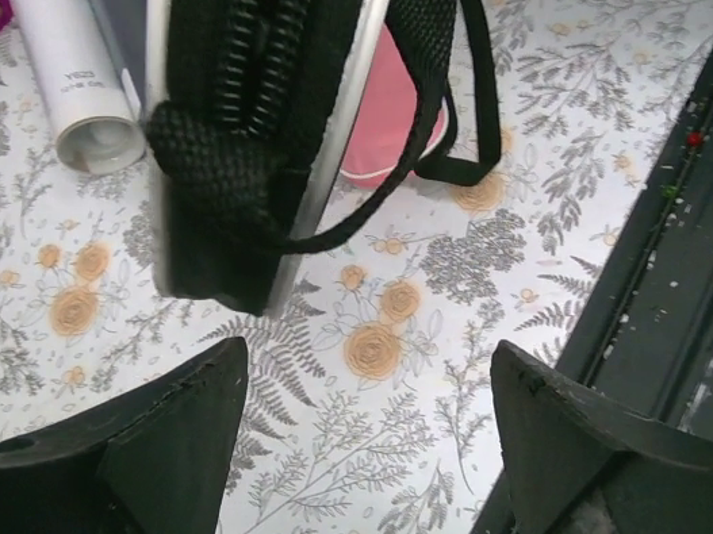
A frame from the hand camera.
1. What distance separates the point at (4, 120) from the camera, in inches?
It's 19.1 inches away.
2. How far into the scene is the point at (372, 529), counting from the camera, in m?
It's about 0.335 meters away.
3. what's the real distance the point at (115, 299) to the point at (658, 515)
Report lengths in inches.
16.5 inches
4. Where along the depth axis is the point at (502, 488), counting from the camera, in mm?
About 332 millimeters from the camera.
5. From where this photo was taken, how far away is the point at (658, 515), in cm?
About 5.9 centimeters from the camera.
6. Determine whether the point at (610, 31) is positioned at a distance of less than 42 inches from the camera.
yes
